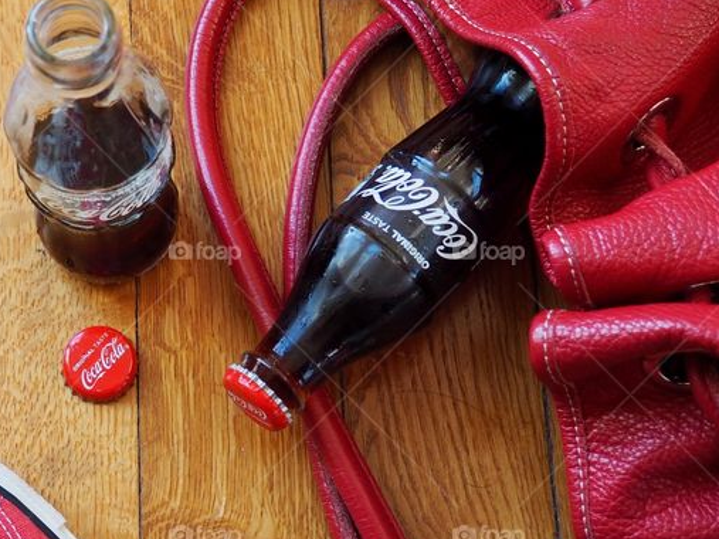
For point (254,155) and the coca-cola bottle at pixel (400,240), which is farther from the camera? -> point (254,155)
Kindly provide the distance between point (189,324) and the coca-cola bottle at pixel (400,240). Answer in centimeters. -> 11.5 cm
Please tell me the depth of point (189,324) as seen from the camera. Answer in centimeters. -> 64.5 cm
Quick check: how far is point (254,155) from point (352,407), in centimeters? -> 11.7 cm
